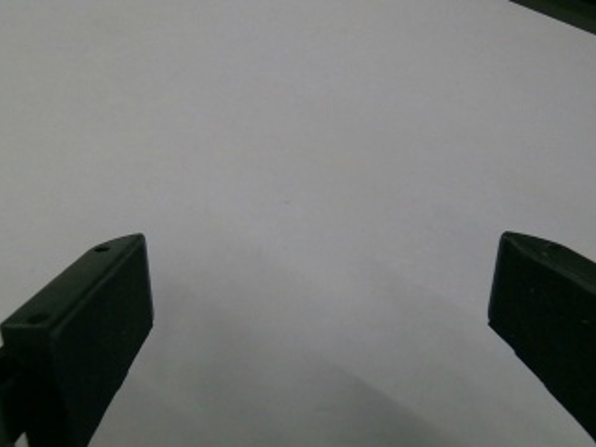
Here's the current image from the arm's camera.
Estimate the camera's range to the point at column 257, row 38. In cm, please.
Somewhere near 23.9 centimetres.
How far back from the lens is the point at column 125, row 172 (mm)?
155 millimetres.
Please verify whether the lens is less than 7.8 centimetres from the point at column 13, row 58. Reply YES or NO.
NO
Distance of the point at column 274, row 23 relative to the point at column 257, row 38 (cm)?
About 2.5 centimetres, straight-line.
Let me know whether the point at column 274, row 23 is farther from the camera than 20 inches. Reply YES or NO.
NO
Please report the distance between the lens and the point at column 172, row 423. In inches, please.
Close to 4.2 inches.
